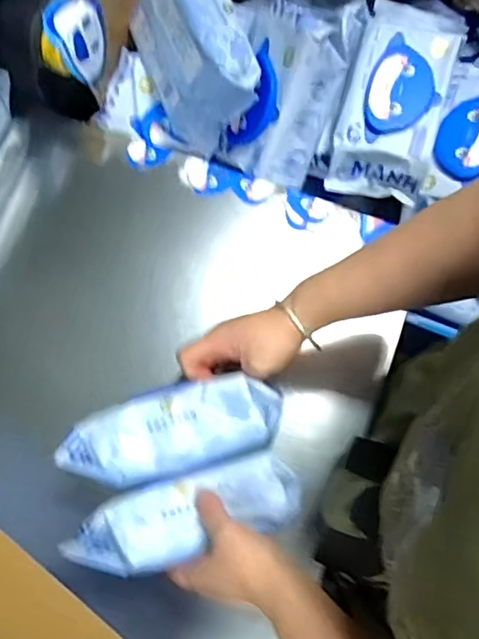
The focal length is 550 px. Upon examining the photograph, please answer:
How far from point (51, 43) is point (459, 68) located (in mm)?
498

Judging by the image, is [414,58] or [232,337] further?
[414,58]

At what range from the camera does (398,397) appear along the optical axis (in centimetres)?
54.2

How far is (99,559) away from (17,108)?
55.5cm

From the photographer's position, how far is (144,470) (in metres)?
0.460

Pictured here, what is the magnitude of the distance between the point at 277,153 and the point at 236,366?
0.292 metres

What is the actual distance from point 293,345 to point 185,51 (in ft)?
1.227

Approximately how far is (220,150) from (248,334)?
1.033 feet

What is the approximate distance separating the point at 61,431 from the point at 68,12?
1.496 feet

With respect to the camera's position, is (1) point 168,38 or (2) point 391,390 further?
(1) point 168,38

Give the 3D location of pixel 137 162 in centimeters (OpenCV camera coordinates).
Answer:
(-12.5, -18.6, 68.5)

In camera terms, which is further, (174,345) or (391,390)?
(174,345)

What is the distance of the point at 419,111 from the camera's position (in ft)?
2.119

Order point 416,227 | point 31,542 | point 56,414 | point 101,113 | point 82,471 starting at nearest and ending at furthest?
point 416,227
point 82,471
point 31,542
point 56,414
point 101,113

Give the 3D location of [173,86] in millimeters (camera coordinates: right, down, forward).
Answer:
(-79, -267, 672)

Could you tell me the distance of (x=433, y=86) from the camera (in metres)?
0.658

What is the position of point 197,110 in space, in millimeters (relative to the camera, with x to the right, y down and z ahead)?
(-50, -239, 666)

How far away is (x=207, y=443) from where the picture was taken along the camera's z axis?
46.6cm

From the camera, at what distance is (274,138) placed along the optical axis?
2.154 feet

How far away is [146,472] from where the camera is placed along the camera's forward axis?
1.511 feet

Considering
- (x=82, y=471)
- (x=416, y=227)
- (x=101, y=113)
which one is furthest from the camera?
(x=101, y=113)

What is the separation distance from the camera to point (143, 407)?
482 millimetres

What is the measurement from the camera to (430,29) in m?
0.679
